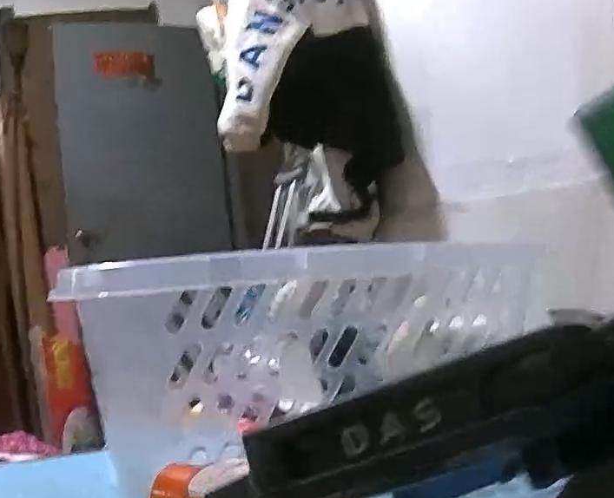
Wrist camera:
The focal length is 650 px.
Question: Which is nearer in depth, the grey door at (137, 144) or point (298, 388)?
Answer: Point (298, 388).

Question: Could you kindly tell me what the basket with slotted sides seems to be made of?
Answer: Translucent plastic

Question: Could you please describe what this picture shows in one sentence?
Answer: A translucent plastic basket with slotted sides holds assorted items in a room, with a dark gripper part in front and a grey door and hanging clothes behind.

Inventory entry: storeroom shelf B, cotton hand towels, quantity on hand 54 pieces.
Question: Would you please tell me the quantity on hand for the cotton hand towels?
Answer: 54 pieces

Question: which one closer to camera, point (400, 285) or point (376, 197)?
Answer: Point (400, 285).

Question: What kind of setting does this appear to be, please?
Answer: A cluttered indoor room

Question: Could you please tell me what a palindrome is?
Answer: A palindrome is a word or phrase that reads the same forwards and backwards, such as "level".

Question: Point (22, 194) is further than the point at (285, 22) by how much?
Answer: About 119 centimetres.

